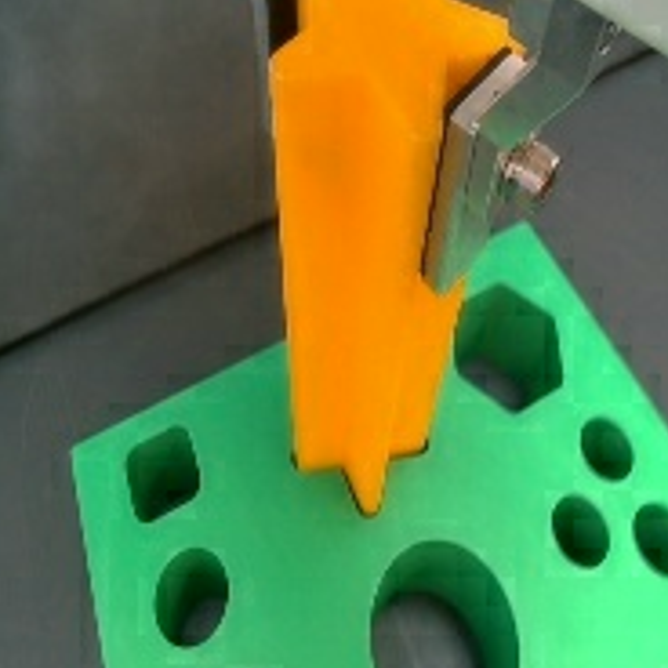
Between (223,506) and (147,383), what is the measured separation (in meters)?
0.10

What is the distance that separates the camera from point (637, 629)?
0.21 metres

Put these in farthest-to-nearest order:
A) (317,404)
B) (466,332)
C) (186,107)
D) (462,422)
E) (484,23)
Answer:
(186,107), (466,332), (462,422), (317,404), (484,23)

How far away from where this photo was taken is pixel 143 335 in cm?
31.7

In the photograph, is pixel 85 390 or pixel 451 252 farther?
pixel 85 390

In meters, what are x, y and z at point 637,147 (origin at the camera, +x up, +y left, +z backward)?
(0.100, -0.215, -0.397)

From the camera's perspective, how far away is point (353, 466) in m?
0.21

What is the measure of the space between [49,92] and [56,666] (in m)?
0.21

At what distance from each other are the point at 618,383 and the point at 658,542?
5.1 cm

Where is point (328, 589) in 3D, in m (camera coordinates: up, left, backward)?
(-0.070, 0.002, -0.212)

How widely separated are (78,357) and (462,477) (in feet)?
0.69

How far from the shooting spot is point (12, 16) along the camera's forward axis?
279mm

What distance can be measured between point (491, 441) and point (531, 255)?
0.08 metres

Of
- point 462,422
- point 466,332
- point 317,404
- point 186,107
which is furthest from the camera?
point 186,107

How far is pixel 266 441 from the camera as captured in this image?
23.7 cm

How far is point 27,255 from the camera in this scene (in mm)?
299

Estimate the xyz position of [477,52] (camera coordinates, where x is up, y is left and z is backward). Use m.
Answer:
(0.044, -0.030, -0.116)

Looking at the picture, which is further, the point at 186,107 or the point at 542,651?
the point at 186,107

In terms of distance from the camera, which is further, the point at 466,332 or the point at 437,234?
the point at 466,332

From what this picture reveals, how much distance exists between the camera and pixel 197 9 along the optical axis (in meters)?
0.31

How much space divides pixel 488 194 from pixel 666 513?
173 mm

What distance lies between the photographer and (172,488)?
0.26 meters

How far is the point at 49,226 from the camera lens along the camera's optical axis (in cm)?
30.0
